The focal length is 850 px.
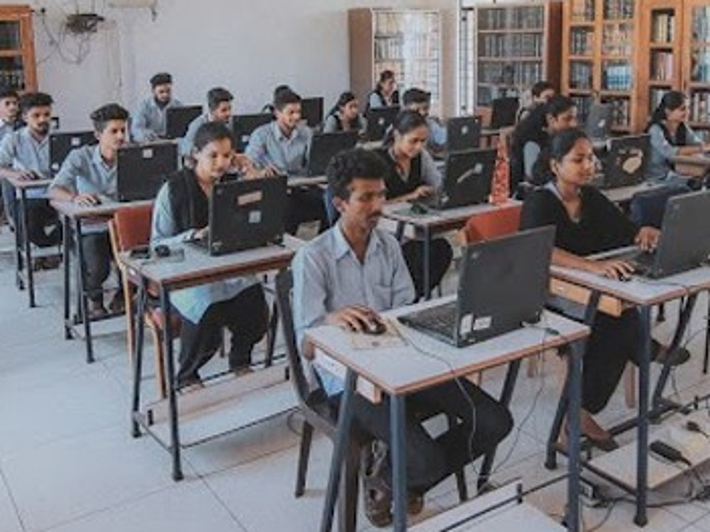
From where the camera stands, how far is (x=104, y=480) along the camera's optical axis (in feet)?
10.6

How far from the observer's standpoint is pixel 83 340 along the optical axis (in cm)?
473

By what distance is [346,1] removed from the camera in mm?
9938

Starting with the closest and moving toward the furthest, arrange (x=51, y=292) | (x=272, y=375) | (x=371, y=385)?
1. (x=371, y=385)
2. (x=272, y=375)
3. (x=51, y=292)

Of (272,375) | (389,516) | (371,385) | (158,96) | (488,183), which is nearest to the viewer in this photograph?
(371,385)

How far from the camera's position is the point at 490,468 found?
3.02 m

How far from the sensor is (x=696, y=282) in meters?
2.87

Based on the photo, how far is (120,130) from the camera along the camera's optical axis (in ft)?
16.2

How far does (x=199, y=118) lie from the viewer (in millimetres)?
7545

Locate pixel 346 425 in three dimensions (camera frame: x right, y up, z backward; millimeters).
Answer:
(-21, -430, -2321)

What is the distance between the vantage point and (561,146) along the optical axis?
10.6 feet

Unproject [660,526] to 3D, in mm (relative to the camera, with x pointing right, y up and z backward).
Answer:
(1010, -859, -2828)

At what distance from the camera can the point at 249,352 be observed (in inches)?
151

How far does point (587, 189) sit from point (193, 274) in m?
1.58

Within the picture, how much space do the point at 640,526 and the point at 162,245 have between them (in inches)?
79.8

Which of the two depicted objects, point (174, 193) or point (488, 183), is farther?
point (488, 183)

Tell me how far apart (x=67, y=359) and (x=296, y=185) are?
195 centimetres

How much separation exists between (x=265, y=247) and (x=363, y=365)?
4.44 ft

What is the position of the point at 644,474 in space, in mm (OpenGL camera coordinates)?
(960, -688, -2829)

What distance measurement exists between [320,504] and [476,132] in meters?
4.13

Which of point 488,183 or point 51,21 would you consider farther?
point 51,21

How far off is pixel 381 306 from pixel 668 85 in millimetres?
5487

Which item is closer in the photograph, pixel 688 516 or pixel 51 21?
pixel 688 516
